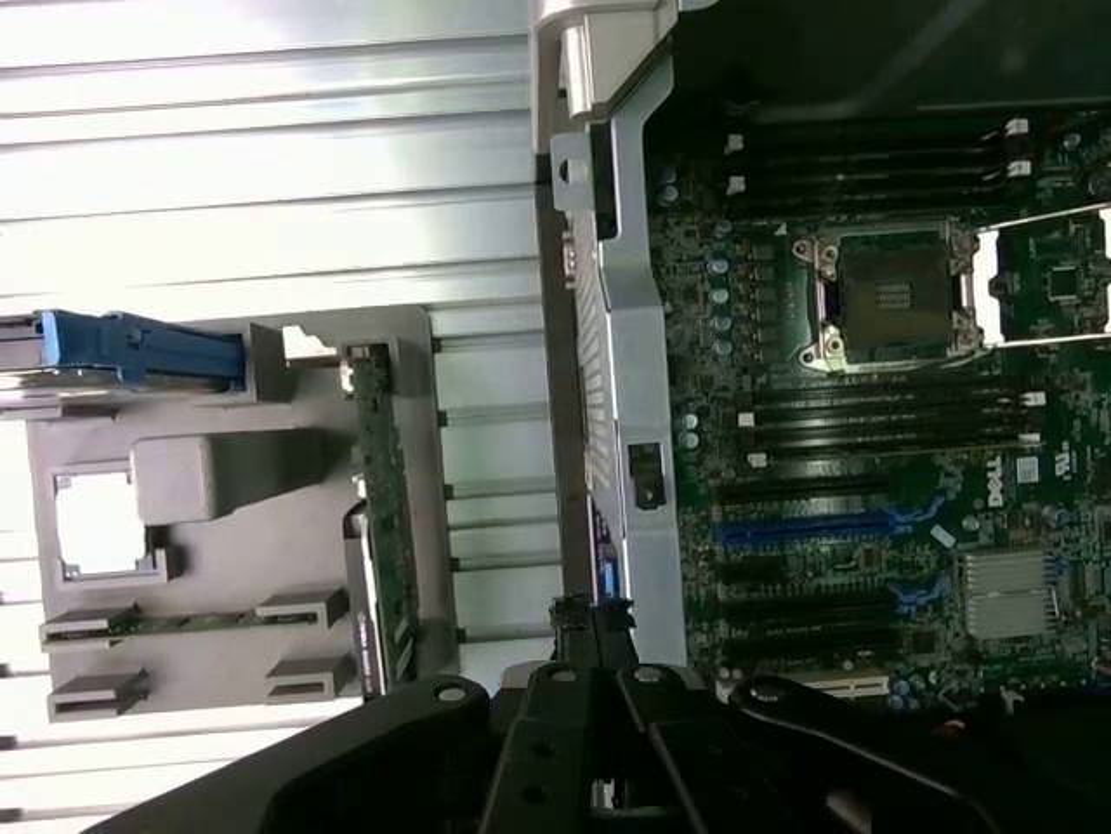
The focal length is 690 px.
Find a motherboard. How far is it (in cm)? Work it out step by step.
Pixel: (886, 287)
Endpoints: (878, 122), (878, 699)
Span in pixels = 699 - 122 = 577 px
Physical span ≈ 29.5 cm
Distance from the camera = focal length × physical span / span in pixels = 690 × 29.5 / 577 = 35.3 cm
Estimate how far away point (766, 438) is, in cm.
34.9
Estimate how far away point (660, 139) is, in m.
0.344
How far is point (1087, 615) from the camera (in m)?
0.359
